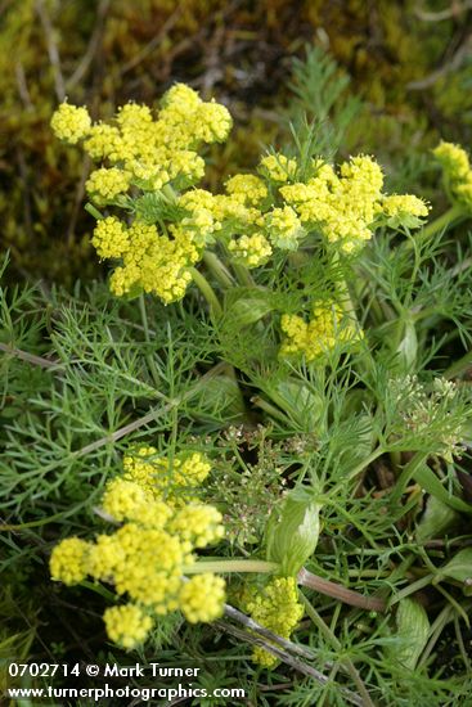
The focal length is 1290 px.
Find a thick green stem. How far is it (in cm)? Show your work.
Position in the image: (301, 580)
Opposite edges: (185, 567), (383, 603)
Apparent span = sqrt((383 - 185)^2 + (603 - 567)^2) = 201 px
Real span ≈ 6.1 cm
Distance from the camera = focal length * real span / apparent span = 1290 * 6.1 / 201 = 39.1 cm
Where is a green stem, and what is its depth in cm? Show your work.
Position in the image: (232, 566)
Opposite edges: (183, 568), (279, 566)
Apparent span = sqrt((279 - 183)^2 + (568 - 566)^2) = 96 px
Real span ≈ 2.7 cm
Distance from the camera = focal length * real span / apparent span = 1290 * 2.7 / 96 = 36.3 cm
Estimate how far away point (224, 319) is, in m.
0.403
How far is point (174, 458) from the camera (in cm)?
38.3
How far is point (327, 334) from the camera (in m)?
0.399
